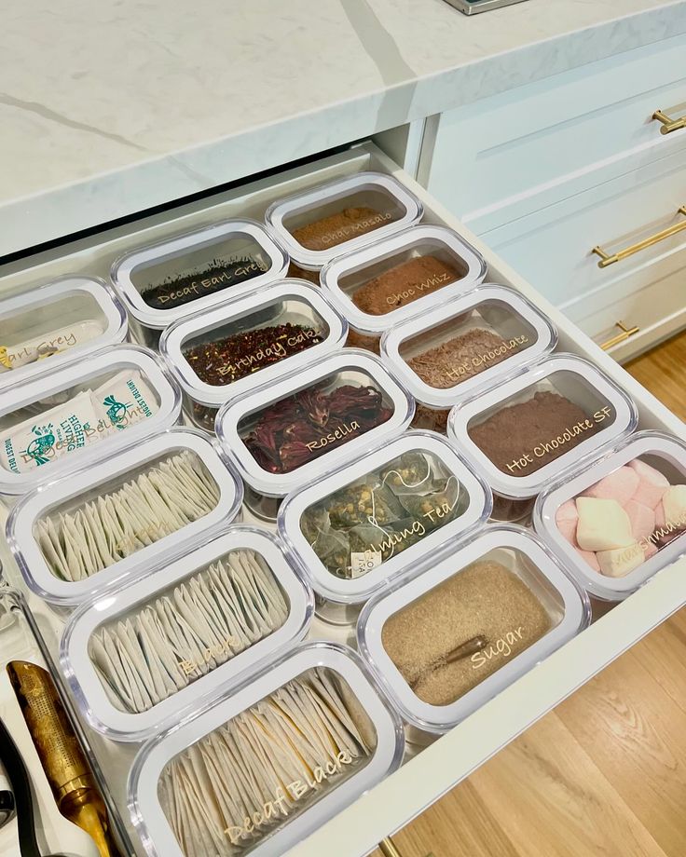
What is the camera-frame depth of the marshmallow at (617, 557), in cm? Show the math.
Opposite edges: (599, 567), (645, 555)
Real size across the view ~ 4.1 cm
Size in the image = sqrt((645 - 599)**2 + (567 - 555)**2) = 48 px
Focal length ~ 670 px
Depth = focal length * real size / size in the image = 670 * 4.1 / 48 = 57.2 cm
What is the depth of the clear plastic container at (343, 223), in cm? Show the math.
Opposite edges: (281, 247), (404, 186)
Real size across the view ~ 16.5 cm
Size in the image = sqrt((404 - 281)**2 + (247 - 186)**2) = 137 px
Depth = focal length * real size / size in the image = 670 * 16.5 / 137 = 80.7 cm
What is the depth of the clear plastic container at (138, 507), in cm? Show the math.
Opposite edges: (19, 566), (227, 461)
Real size across the view ~ 20.2 cm
Size in the image = sqrt((227 - 19)**2 + (566 - 461)**2) = 233 px
Depth = focal length * real size / size in the image = 670 * 20.2 / 233 = 58.1 cm
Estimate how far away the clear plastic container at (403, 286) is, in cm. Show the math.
Opposite edges: (349, 334), (480, 254)
Real size across the view ~ 17.5 cm
Size in the image = sqrt((480 - 349)**2 + (334 - 254)**2) = 153 px
Depth = focal length * real size / size in the image = 670 * 17.5 / 153 = 76.6 cm
